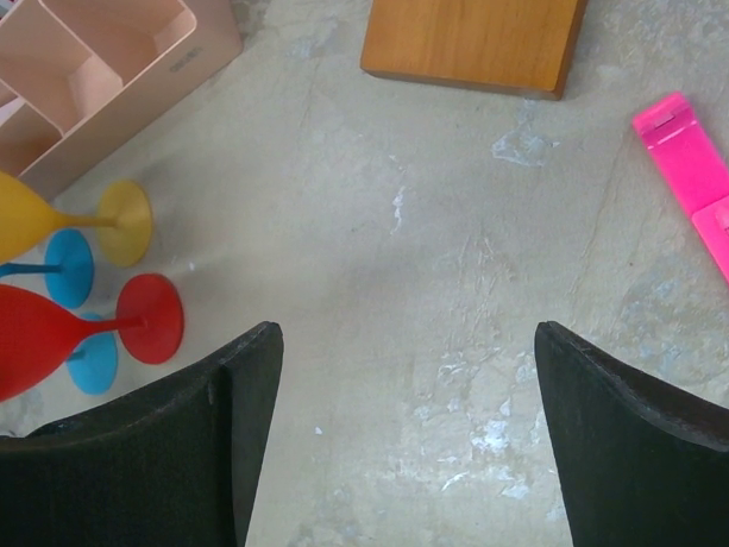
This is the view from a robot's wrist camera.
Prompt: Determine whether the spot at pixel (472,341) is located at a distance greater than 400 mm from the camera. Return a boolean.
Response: False

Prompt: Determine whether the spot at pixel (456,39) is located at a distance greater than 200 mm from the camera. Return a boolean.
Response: True

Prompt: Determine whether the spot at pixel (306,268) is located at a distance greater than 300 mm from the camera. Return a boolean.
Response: True

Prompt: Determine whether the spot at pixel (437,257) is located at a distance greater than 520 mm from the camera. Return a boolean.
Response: False

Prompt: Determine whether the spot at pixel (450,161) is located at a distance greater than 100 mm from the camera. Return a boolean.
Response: True

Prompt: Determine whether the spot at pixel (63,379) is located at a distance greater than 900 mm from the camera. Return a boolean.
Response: False

